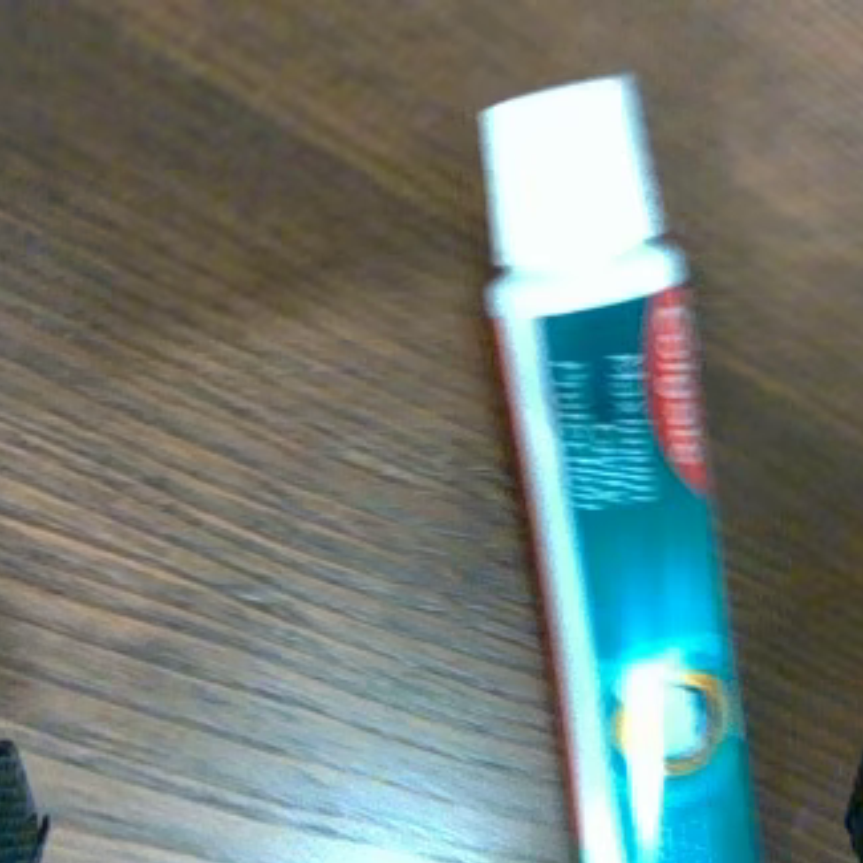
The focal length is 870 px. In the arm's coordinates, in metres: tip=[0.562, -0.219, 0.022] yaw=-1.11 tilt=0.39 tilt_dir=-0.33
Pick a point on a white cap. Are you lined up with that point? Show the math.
White cap: at (572, 189)
Where the gripper would land: (394, 686)
Error right in the picture: about 0.015 m
Error up in the picture: about 0.065 m
Picture right, in the arm's axes = (cos(yaw), sin(yaw)) = (cos(-1.11), sin(-1.11)) = (0.445, -0.896)
Picture up, in the arm's axes = (-sin(yaw), cos(yaw)) = (0.896, 0.445)
Move = error right * picture right + error up * picture up = 0.015 * (0.445, -0.896) + 0.065 * (0.896, 0.445) = (0.065, 0.015) m
New position = tip + move = (0.562, -0.219) + (0.065, 0.015) = (0.627, -0.204) m
Distance to move = sqrt(0.065^2 + 0.015^2) = 0.067 m
Lined up (within 0.02 m)? 0.067 >= 0.02, so no
